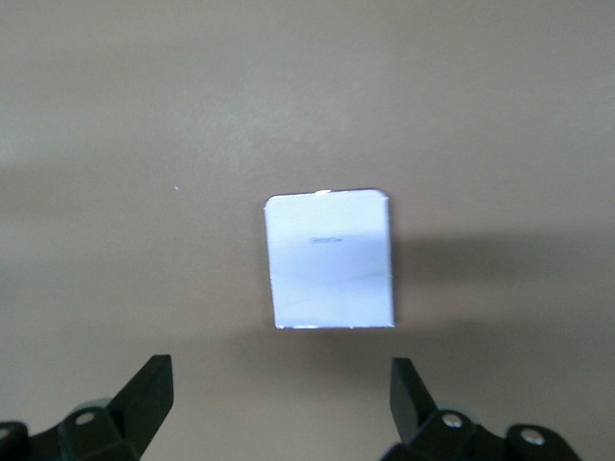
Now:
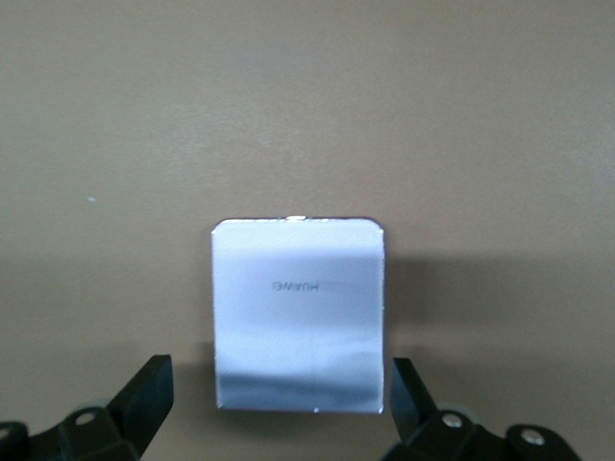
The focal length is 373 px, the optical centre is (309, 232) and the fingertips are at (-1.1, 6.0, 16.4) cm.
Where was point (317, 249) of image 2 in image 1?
[339, 213]
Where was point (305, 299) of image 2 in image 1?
[333, 249]
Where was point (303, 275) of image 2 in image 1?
[330, 231]
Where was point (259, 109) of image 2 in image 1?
[291, 113]
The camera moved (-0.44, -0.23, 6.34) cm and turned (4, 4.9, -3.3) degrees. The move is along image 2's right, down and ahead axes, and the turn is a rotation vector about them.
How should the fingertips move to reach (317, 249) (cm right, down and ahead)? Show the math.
Match in image 1: (339, 213)
Lens distortion: small
Corrected for the turn = (339, 213) rotated by (-4, -4.9, 3.3) degrees = (307, 240)
Disparity in x = 307 - 317 = -10 px
Pixels from centre = 307 - 309 = -2 px
Depth = (focal length · move right - pixels from centre · move ahead) / disparity = (373 · (-0.44) - (-2) · 6.34) / (-10) = (-164.12 - (-12.68)) / (-10) = -151.44 / (-10) = 15.1 cm
Right of the camera = (x - centre x) · depth / focal length = (317 - 309) · 15.1 / 373 = 0.3 cm
Down from the camera = (y - centre y) · depth / focal length = (249 - 232) · 15.1 / 373 = 0.7 cm
From the fingertips = (right, down, depth) - fingertips = (0.3, 0.7, 15.1) - (-1.1, 6.0, 16.4) = (1.4, -5.3, -1.3) cm
Between the fingers? no
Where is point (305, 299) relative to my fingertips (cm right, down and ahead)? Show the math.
Match in image 1: (333, 249)
Lens distortion: small
Corrected for the turn = (333, 249) rotated by (-4, -4.9, 3.3) degrees = (299, 276)
Disparity in y = 276 - 299 = -23 px
Pixels from centre = 276 - 232 = 44 px
Depth = (focal length · move down - pixels from centre · move ahead) / disparity = (373 · (-0.23) - 44 · 6.34) / (-23) = (-85.79 - 278.96) / (-23) = -364.75 / (-23) = 15.9 cm
Right of the camera = (x - centre x) · depth / focal length = (305 - 309) · 15.9 / 373 = -0.2 cm
Down from the camera = (y - centre y) · depth / focal length = (299 - 232) · 15.9 / 373 = 2.9 cm
From the fingertips = (right, down, depth) - fingertips = (-0.2, 2.9, 15.9) - (-1.1, 6.0, 16.4) = (0.9, -3.1, -0.5) cm
Between the fingers? no
